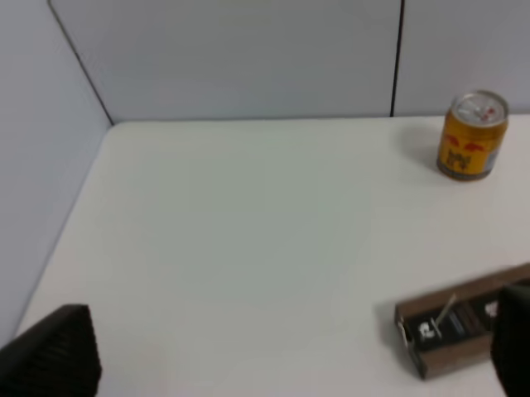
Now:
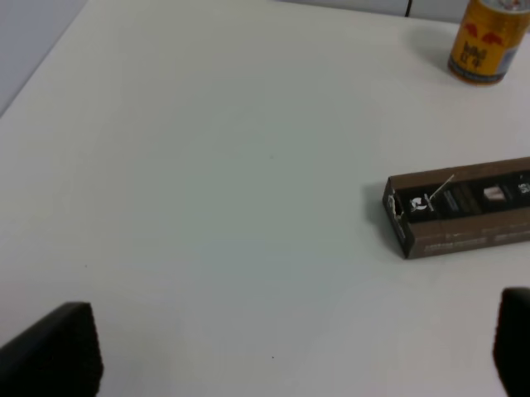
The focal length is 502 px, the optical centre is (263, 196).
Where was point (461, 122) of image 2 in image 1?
[457, 223]
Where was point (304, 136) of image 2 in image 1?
[314, 259]
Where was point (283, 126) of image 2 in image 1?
[293, 251]
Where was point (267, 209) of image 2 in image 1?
[290, 344]
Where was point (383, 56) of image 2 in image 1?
[376, 160]
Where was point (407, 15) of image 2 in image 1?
[391, 114]
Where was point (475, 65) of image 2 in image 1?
[462, 168]
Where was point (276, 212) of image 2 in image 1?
[298, 346]
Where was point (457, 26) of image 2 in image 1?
[441, 117]
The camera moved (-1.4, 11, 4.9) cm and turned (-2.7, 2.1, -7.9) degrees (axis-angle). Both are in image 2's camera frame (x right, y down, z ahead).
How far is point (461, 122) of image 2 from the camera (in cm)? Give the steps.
Same point in image 1: (457, 223)
Lens distortion: small
Without the rotation = (457, 223) rotated by (2.7, -2.1, 7.9) degrees = (432, 224)
Parallax in y = 224 - 122 = 102 px
Pixels from centre = 224 - 196 = 28 px
Depth = (focal length * move down - pixels from centre * move ahead) / parallax = (502 * 11 - 28 * 4.9) / 102 = (5522 - 137.2) / 102 = 5384.8 / 102 = 52.8 cm
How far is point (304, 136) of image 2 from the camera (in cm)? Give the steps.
Same point in image 1: (314, 259)
Lens distortion: small
Without the rotation = (314, 259) rotated by (2.7, -2.1, 7.9) degrees = (288, 240)
Parallax in y = 240 - 136 = 104 px
Pixels from centre = 240 - 196 = 44 px
Depth = (focal length * move down - pixels from centre * move ahead) / parallax = (502 * 11 - 44 * 4.9) / 104 = (5522 - 215.6) / 104 = 5306.4 / 104 = 51.0 cm
